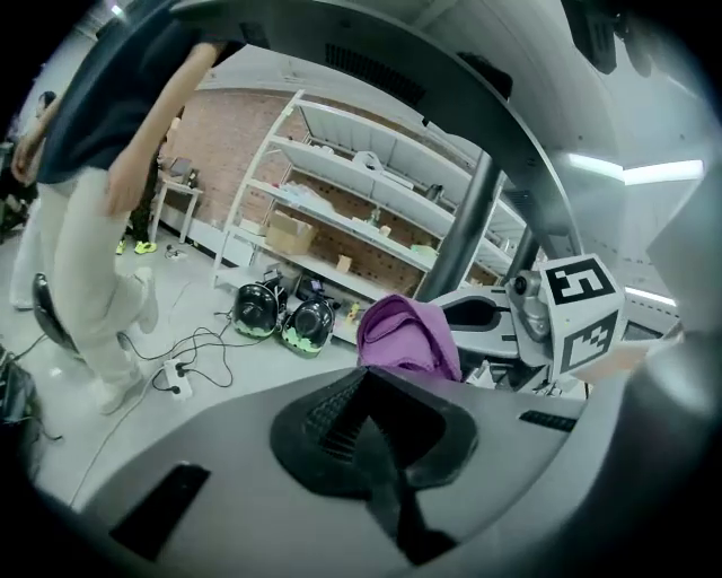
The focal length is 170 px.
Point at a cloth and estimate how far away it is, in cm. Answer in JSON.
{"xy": [402, 332], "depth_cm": 14.0}
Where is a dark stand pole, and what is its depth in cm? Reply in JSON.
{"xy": [457, 252], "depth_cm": 23.1}
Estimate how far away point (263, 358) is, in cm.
94.2
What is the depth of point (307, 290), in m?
1.621
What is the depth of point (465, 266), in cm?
23.6
